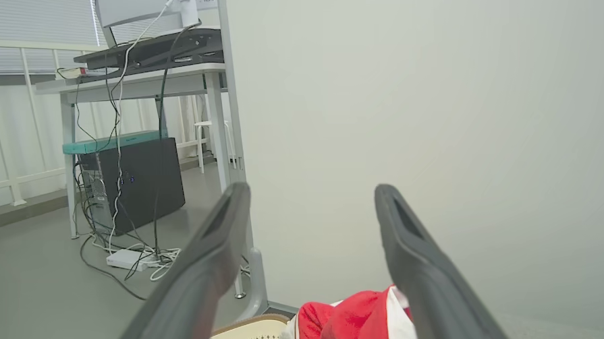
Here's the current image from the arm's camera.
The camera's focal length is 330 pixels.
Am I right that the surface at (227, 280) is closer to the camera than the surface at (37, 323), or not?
Yes
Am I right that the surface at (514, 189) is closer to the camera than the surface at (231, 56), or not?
Yes
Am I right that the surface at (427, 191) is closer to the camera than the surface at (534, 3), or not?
No
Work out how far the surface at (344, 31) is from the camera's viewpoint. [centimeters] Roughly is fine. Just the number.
69
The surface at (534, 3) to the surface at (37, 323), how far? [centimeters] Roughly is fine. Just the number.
169
